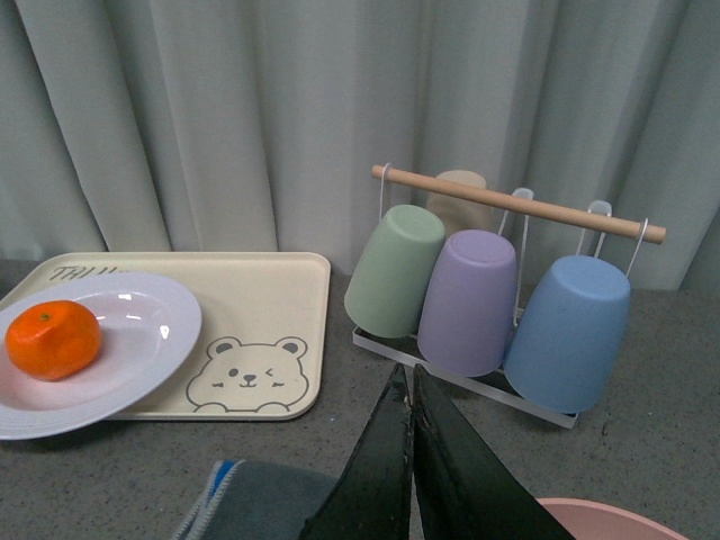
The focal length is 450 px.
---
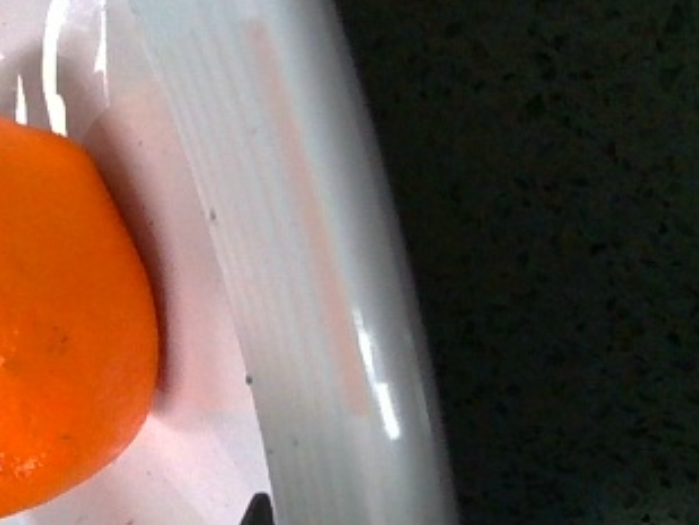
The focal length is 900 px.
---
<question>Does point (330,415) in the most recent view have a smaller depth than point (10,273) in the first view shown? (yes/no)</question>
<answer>Yes</answer>
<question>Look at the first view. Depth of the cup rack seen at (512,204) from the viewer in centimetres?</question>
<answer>About 38.8cm</answer>
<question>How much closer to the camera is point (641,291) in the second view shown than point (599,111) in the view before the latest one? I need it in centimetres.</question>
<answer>34.7cm</answer>
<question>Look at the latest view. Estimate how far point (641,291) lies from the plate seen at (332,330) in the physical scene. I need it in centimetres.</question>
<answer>About 7.6cm</answer>
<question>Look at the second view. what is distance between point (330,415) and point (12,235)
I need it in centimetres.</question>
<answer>About 9.5cm</answer>
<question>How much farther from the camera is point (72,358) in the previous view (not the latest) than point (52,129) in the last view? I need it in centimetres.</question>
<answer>24.3cm</answer>
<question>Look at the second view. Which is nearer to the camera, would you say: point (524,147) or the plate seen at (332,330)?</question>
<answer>The plate seen at (332,330)</answer>
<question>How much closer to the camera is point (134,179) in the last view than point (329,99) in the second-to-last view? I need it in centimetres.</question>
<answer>32.0cm</answer>
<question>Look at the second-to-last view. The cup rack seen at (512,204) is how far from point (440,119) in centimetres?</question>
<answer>About 17.6cm</answer>
